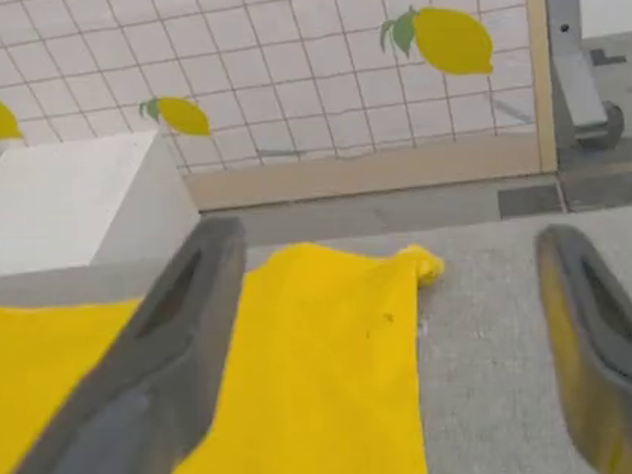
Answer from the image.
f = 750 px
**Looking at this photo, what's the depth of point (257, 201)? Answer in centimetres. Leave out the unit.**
98.7

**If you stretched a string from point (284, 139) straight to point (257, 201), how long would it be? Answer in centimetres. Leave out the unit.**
11.1

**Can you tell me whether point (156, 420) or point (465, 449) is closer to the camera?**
point (156, 420)

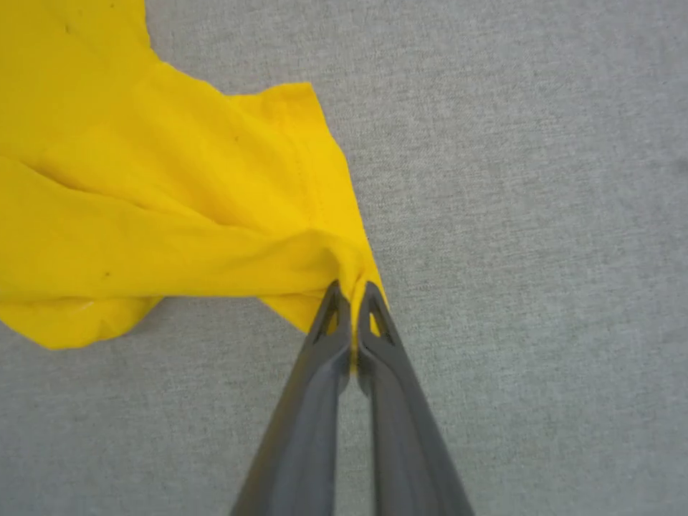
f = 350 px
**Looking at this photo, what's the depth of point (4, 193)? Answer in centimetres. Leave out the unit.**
13.5

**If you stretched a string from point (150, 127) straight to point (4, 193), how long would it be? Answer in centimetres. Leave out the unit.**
6.5

